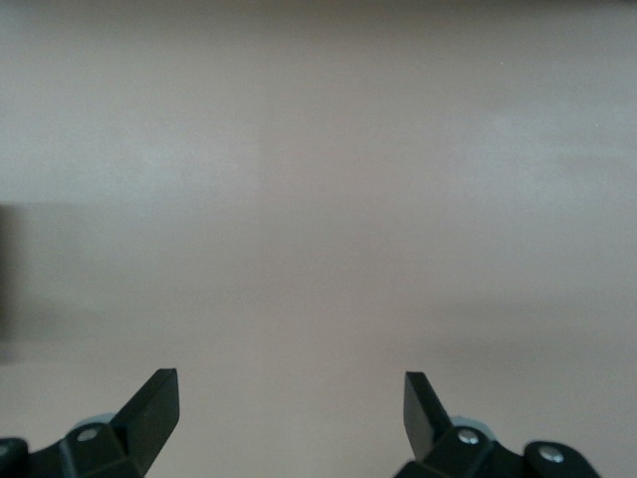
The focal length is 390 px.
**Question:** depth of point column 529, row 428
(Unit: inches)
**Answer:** Roughly 23.1in

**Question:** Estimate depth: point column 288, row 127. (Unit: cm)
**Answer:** Roughly 57.6cm

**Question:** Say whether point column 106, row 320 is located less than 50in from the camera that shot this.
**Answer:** Yes

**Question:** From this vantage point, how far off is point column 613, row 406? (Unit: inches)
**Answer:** Roughly 23.0in

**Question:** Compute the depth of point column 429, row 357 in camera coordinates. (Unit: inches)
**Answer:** Roughly 23.1in

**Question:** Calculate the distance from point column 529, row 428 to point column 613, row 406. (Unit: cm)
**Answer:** Roughly 13.2cm

